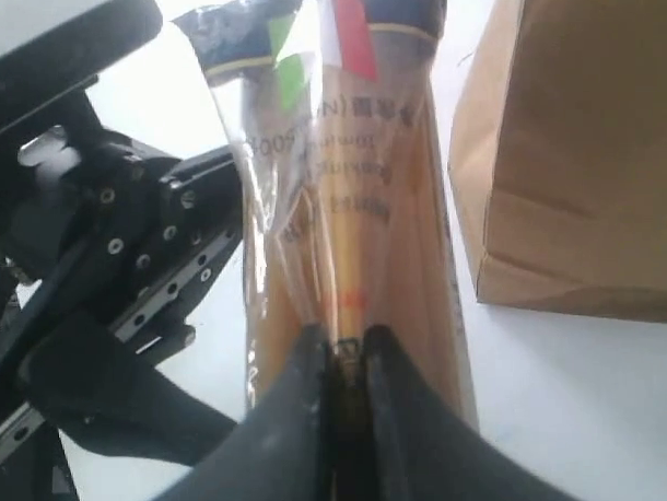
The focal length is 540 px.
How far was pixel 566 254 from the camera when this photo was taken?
292mm

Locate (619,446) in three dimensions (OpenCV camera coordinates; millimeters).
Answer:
(166, 113, 320)

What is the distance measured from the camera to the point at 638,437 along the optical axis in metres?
0.32

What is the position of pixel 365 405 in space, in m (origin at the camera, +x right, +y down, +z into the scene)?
(0.005, 0.024, 0.085)

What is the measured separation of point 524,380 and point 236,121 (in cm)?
29.1

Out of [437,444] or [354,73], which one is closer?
[437,444]

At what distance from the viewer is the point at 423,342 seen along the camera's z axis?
4.88 inches

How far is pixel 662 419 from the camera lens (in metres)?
0.32

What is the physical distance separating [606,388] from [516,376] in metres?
0.05

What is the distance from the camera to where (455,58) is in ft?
1.53

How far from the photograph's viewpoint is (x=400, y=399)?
84 millimetres

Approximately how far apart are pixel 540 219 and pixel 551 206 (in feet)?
0.04

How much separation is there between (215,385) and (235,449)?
38.3cm

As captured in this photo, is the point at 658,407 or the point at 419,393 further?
the point at 658,407

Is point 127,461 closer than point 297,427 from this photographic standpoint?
No

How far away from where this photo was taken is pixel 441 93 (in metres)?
0.46

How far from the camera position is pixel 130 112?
63.7cm
